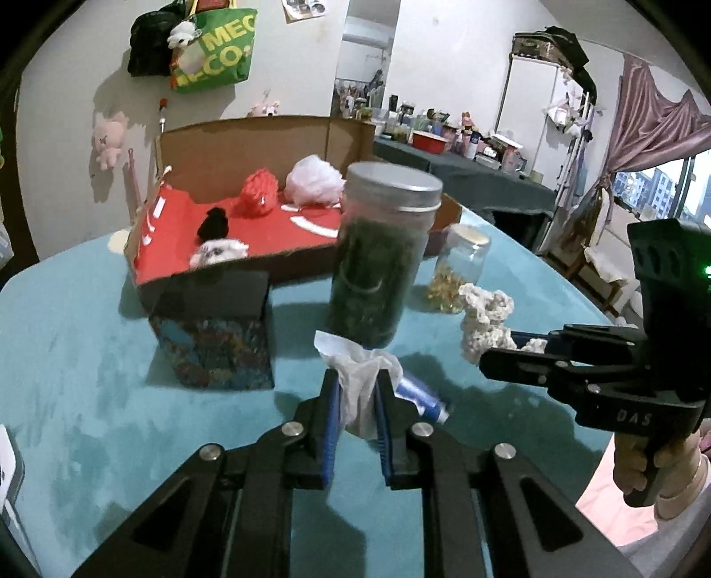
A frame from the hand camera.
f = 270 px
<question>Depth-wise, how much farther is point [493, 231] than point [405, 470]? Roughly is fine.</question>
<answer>Approx. 38 cm.</answer>
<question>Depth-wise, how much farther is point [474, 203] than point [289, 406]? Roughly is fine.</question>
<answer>Approx. 84 cm.</answer>
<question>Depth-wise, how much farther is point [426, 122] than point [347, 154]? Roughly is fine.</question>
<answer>Approx. 78 cm.</answer>
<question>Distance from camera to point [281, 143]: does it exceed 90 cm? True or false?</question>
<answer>False.</answer>
